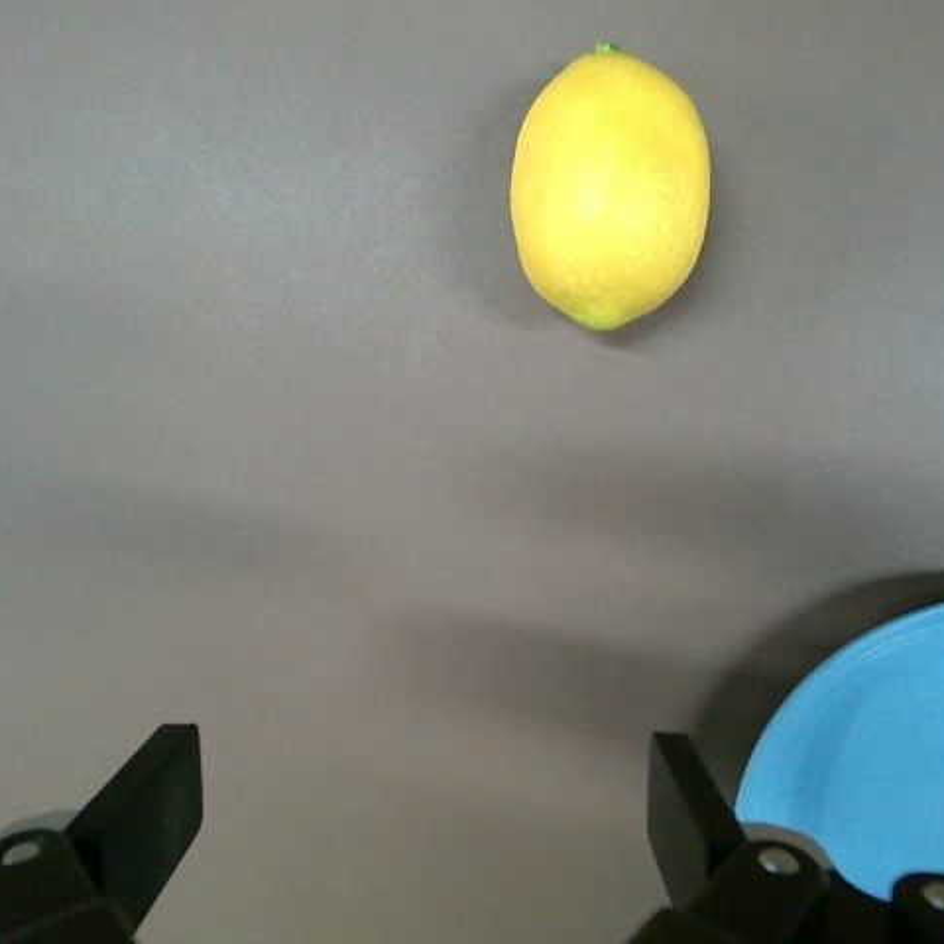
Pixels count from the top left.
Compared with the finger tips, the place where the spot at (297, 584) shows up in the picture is higher.
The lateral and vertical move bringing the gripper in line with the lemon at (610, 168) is 4.8 centimetres right and 14.4 centimetres up.
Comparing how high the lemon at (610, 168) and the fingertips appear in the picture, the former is higher.
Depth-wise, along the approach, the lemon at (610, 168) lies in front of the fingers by 6.0 centimetres.
